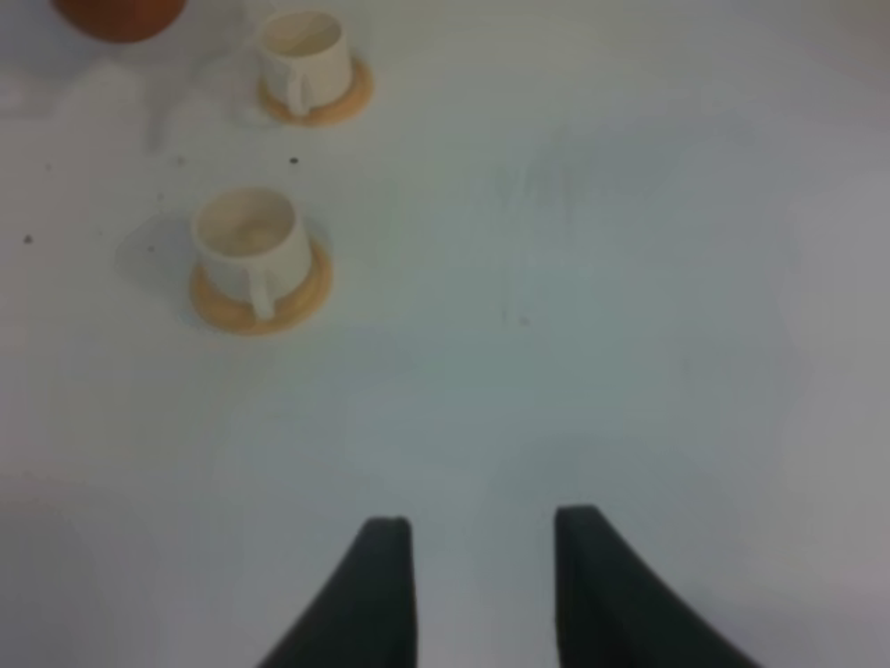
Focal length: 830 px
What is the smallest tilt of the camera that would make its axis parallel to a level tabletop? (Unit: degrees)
Approx. 52°
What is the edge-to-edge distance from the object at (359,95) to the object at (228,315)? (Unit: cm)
Approx. 12 centimetres
